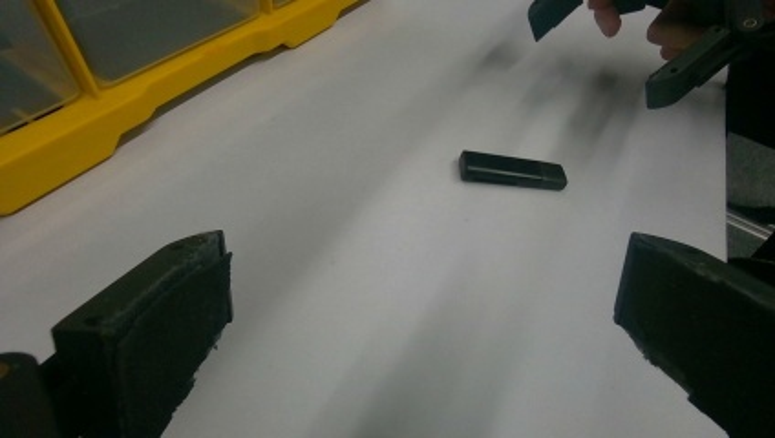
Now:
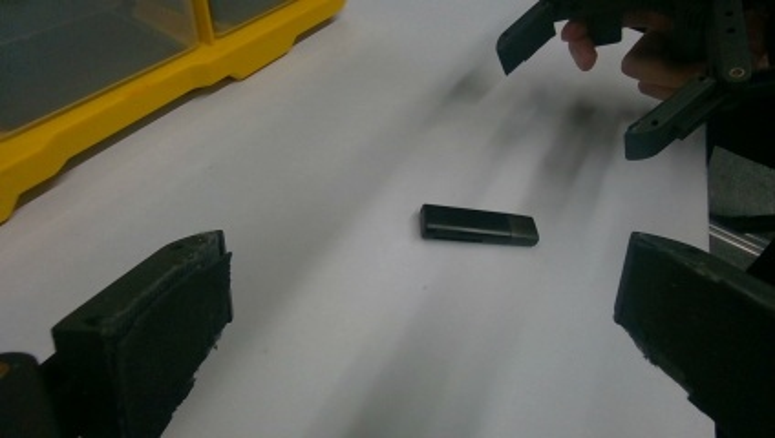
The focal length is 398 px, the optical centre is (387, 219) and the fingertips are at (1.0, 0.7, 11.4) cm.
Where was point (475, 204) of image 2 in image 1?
[509, 151]
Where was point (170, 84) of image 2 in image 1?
[237, 47]
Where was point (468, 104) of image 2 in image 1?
[498, 72]
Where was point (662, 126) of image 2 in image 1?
[681, 73]
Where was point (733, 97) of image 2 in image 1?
[747, 47]
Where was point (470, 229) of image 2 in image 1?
[506, 172]
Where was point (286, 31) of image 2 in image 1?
[332, 6]
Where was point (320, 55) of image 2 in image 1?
[361, 28]
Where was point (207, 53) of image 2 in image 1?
[266, 22]
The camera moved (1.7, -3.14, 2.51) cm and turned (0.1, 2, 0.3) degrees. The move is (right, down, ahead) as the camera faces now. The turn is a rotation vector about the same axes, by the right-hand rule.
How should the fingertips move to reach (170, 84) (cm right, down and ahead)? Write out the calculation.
In image 1: (237, 47)
Lens distortion: small
With the camera's turn undone = (237, 47) rotated by (-0.1, -2, -0.3) degrees = (220, 46)
Parallax in x = 220 - 170 = 50 px
Pixels from centre = 220 - 387 = -167 px
Depth = (focal length * move right - pixels from centre * move ahead) / parallax = (398 * 1.7 - (-167) * 2.51) / 50 = (676.6 - (-419.17)) / 50 = 1095.77 / 50 = 21.9 cm
Right of the camera = (x - centre x) * depth / focal length = (170 - 387) * 21.9 / 398 = -11.9 cm
Down from the camera = (y - centre y) * depth / focal length = (84 - 219) * 21.9 / 398 = -7.4 cm
Offset = (right, down, depth) - fingertips = (-11.9, -7.4, 21.9) - (1.0, 0.7, 11.4) = (-12.9, -8.1, 10.5) cm
Is that point where the fingertips would close? no
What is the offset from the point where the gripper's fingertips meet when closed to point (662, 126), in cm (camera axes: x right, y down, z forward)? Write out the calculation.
In image 1: (681, 73)
Lens distortion: small
With the camera's turn undone = (681, 73) rotated by (-0.1, -2, -0.3) degrees = (659, 76)
Parallax in y = 76 - 126 = -50 px
Pixels from centre = 76 - 219 = -143 px
Depth = (focal length * move down - pixels from centre * move ahead) / parallax = (398 * (-3.14) - (-143) * 2.51) / (-50) = (-1249.72 - (-358.93)) / (-50) = -890.79 / (-50) = 17.8 cm
Right of the camera = (x - centre x) * depth / focal length = (662 - 387) * 17.8 / 398 = 12.3 cm
Down from the camera = (y - centre y) * depth / focal length = (126 - 219) * 17.8 / 398 = -4.2 cm
Offset = (right, down, depth) - fingertips = (12.3, -4.2, 17.8) - (1.0, 0.7, 11.4) = (11.3, -4.9, 6.4) cm
Is that point where the fingertips would close? no
